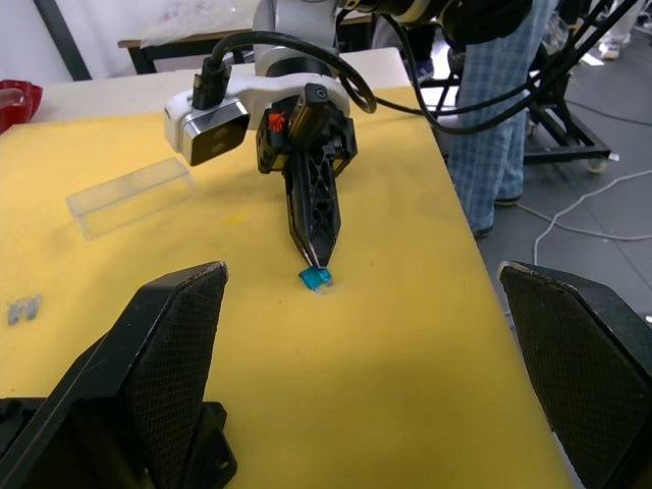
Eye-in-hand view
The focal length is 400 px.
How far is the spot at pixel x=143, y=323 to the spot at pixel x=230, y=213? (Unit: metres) 0.251 metres
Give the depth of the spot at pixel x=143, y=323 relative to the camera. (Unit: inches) 2.5 inches
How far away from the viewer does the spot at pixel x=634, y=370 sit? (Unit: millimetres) 61 millimetres
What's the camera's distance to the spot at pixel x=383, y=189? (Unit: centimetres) 31.3 centimetres
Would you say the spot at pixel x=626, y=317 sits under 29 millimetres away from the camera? nope
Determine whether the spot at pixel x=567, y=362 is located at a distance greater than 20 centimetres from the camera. nope
